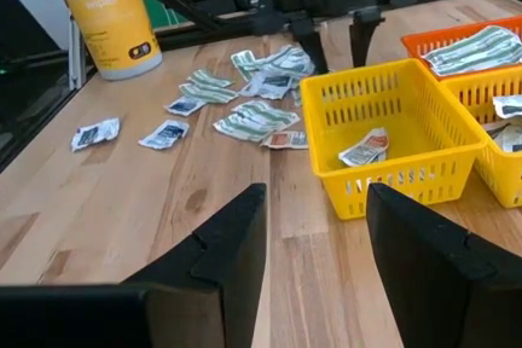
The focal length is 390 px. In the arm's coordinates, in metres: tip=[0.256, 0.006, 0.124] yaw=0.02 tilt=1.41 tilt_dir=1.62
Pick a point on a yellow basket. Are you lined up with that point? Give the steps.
Yellow basket: pixel (389, 96)
Where the gripper would land if it went straight down: below the image
Gap right in the image: about 0.072 m
Gap up in the image: about 0.267 m
Image right, in the arm's axes = (cos(yaw), sin(yaw)) = (cos(0.02), sin(0.02)) = (1.000, 0.020)
Image up, in the arm's axes = (-sin(yaw), cos(yaw)) = (-0.020, 1.000)
Move = gap right * image right + gap up * image up = 0.072 * (1.000, 0.020) + 0.267 * (-0.020, 1.000) = (0.067, 0.268) m
Goal = tip + move = (0.256, 0.006) + (0.067, 0.268) = (0.323, 0.274) m
Distance to move = sqrt(0.067^2 + 0.268^2) = 0.276 m
Lined up (within 0.02 m)? 0.276 >= 0.02, so no
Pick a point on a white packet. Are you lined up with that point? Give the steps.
White packet: pixel (102, 132)
Where the gripper would land if it went straight down: below the image
Gap right in the image: about -0.261 m
Gap up in the image: about 0.328 m
Image right, in the arm's axes = (cos(yaw), sin(yaw)) = (cos(0.02), sin(0.02)) = (1.000, 0.020)
Image up, in the arm's axes = (-sin(yaw), cos(yaw)) = (-0.020, 1.000)
Move = gap right * image right + gap up * image up = -0.261 * (1.000, 0.020) + 0.328 * (-0.020, 1.000) = (-0.268, 0.323) m
Goal = tip + move = (0.256, 0.006) + (-0.268, 0.323) = (-0.012, 0.329) m
Distance to move = sqrt((-0.268)^2 + 0.323^2) = 0.420 m
Lined up (within 0.02 m)? 0.420 >= 0.02, so no
